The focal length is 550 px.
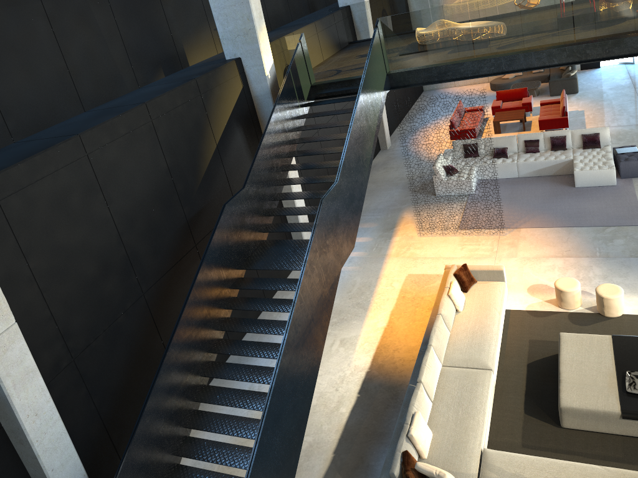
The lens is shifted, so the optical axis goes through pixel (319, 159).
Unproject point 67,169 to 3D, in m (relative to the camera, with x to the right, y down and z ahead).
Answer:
(-3.29, 0.14, 7.15)

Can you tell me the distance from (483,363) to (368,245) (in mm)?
4987

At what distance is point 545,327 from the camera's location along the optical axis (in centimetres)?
877

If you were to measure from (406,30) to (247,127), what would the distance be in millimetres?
22030

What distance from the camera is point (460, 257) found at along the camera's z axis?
36.9 ft

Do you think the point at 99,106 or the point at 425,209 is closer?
the point at 99,106

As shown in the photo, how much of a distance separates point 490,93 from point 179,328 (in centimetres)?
1725

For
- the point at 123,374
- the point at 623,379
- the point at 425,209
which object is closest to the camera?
the point at 623,379

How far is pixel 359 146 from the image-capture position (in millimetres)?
9472

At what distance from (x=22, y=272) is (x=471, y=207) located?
8704 millimetres

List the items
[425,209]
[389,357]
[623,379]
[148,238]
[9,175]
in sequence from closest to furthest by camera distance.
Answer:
[9,175] < [623,379] < [148,238] < [389,357] < [425,209]

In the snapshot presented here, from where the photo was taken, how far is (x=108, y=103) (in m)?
9.38

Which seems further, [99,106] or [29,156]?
[99,106]

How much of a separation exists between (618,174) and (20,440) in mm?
12750

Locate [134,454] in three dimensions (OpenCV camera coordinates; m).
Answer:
(-2.25, 3.60, 6.66)

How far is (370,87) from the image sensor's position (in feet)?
33.5

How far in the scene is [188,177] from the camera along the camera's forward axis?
9334 mm

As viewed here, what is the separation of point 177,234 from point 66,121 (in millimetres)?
2495

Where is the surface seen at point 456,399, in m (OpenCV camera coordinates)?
(1.85, 3.24, 7.36)

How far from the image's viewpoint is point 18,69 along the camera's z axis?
318 inches

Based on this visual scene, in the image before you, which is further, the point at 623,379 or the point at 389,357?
the point at 389,357

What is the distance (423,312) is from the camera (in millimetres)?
9876

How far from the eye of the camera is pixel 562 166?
44.3 feet
